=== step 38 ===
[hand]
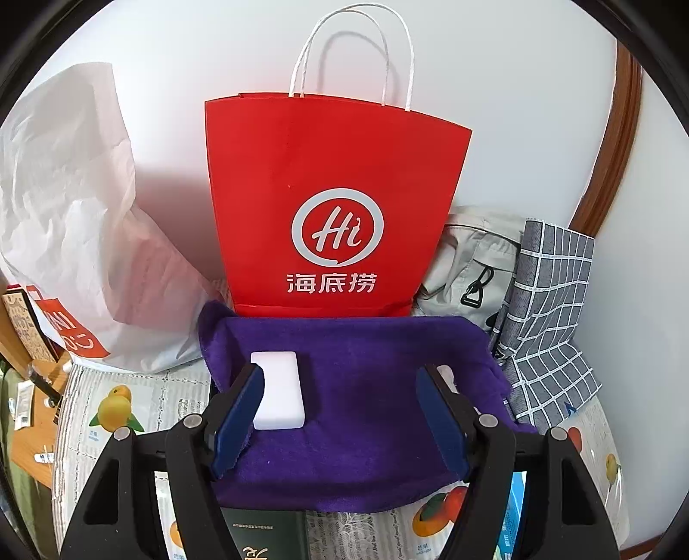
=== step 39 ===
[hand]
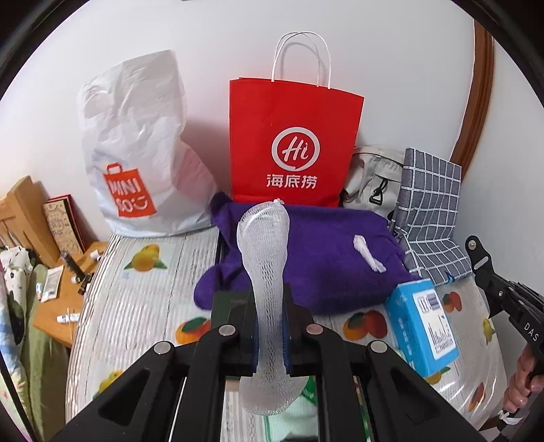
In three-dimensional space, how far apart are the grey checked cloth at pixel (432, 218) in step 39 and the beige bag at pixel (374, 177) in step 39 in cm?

About 18.8 centimetres.

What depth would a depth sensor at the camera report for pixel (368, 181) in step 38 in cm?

About 20.6 centimetres.

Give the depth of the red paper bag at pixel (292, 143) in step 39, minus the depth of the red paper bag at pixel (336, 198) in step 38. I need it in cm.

11.6 centimetres.

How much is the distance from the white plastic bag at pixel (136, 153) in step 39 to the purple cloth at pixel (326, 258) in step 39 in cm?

About 35.5 centimetres.

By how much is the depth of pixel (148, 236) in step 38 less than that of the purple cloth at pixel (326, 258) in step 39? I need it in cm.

17.8 centimetres.

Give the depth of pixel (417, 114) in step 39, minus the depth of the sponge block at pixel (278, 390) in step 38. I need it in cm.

14.4 centimetres.

